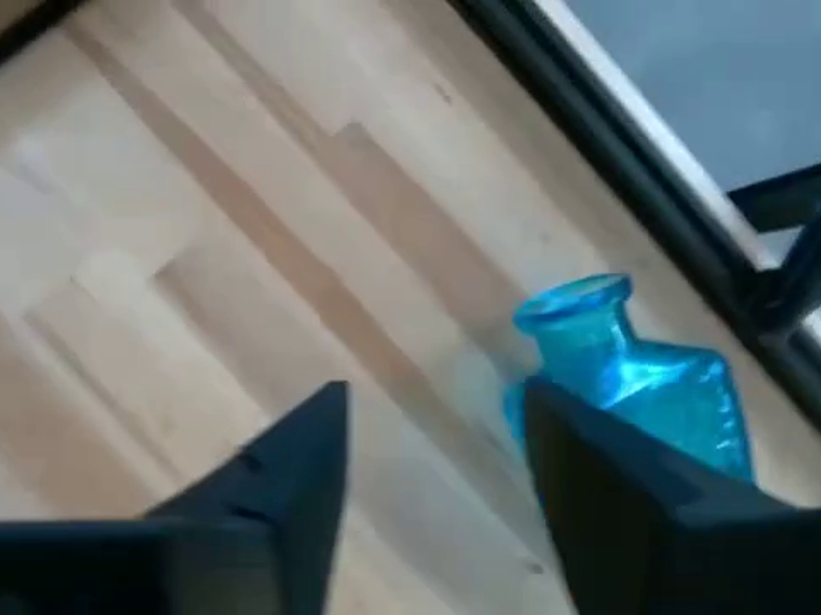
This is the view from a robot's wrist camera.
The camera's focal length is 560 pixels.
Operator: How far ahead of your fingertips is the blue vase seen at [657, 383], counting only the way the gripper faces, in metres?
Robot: 0.068
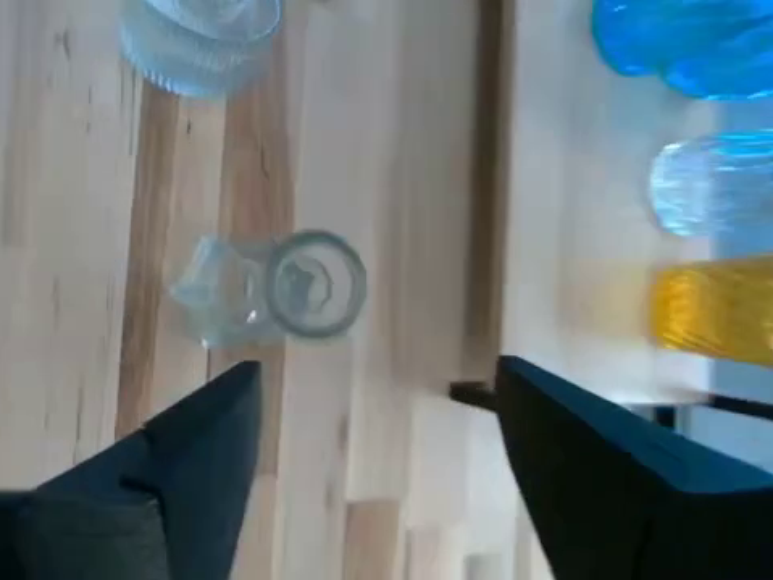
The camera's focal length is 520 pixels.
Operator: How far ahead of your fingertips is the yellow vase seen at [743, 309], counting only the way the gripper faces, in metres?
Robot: 0.190
